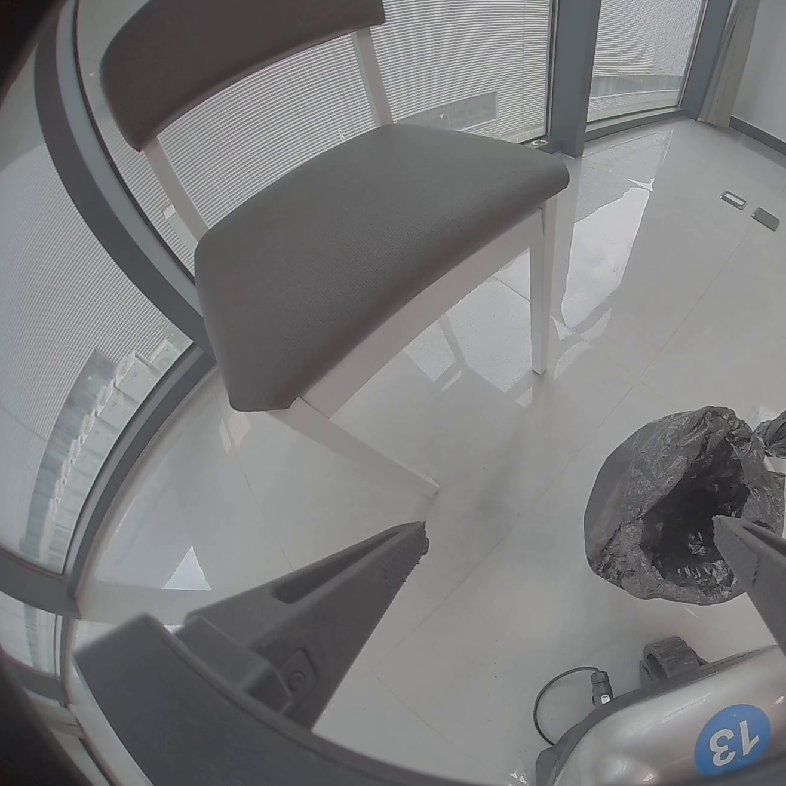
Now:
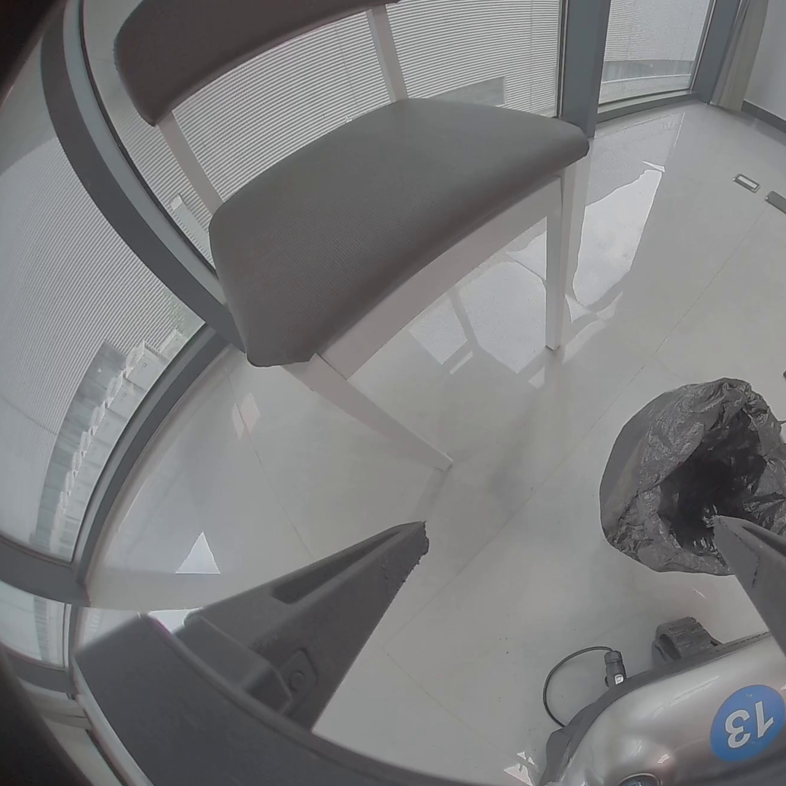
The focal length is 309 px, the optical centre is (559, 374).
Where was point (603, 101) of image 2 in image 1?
[591, 119]
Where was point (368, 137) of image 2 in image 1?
[351, 166]
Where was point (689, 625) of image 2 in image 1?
[676, 644]
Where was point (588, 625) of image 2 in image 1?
[576, 648]
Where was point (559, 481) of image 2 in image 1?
[545, 506]
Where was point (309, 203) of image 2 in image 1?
[289, 240]
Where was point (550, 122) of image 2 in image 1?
[531, 153]
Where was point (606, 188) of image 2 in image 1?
[594, 207]
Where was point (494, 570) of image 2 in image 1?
[481, 595]
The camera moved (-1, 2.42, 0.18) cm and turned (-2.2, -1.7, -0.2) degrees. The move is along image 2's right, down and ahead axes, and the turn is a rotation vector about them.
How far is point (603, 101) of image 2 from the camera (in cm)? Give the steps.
Match in image 1: (591, 119)
Lens distortion: too large to triangulate
Estimated depth ~ 124.3 cm
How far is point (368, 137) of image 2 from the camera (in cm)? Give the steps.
Match in image 1: (351, 166)
Lens distortion: too large to triangulate
Estimated depth ~ 26.9 cm
